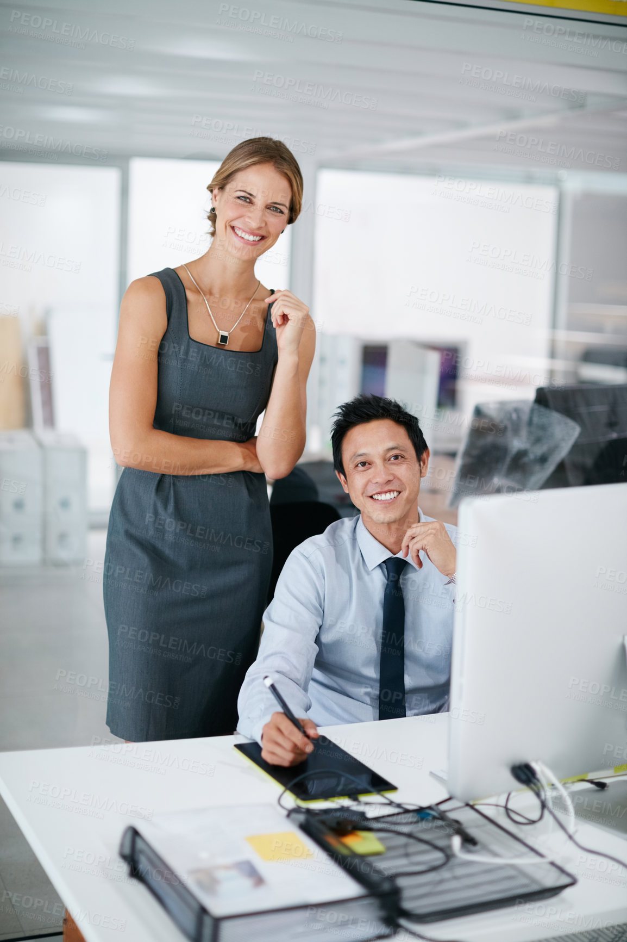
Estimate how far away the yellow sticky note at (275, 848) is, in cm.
112.7
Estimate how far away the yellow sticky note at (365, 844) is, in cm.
114.8
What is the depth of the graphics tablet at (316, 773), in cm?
135.9
